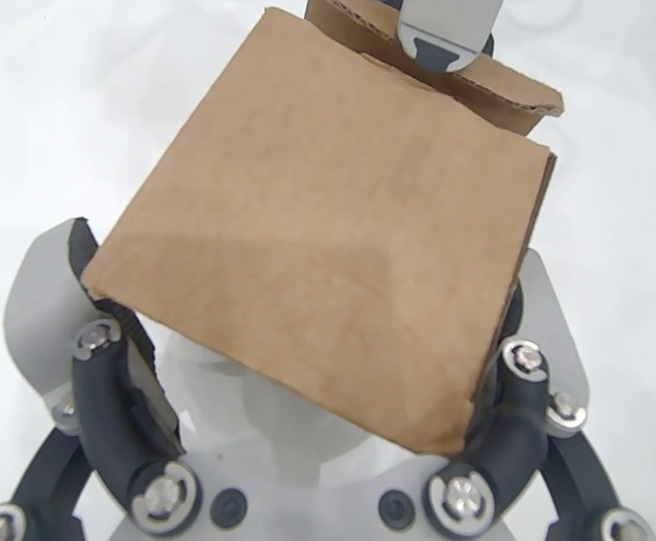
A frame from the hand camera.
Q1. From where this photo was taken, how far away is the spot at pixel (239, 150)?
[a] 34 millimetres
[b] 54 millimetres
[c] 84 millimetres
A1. c

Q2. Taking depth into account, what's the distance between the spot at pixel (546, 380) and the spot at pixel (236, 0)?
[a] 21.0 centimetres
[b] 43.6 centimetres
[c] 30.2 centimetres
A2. a

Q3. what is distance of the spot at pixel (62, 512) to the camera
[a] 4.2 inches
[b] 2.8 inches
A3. b

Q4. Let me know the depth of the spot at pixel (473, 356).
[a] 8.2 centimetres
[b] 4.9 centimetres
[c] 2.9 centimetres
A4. a

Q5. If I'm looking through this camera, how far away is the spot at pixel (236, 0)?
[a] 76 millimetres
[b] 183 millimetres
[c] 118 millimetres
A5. b

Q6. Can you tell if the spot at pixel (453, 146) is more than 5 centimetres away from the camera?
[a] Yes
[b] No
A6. a

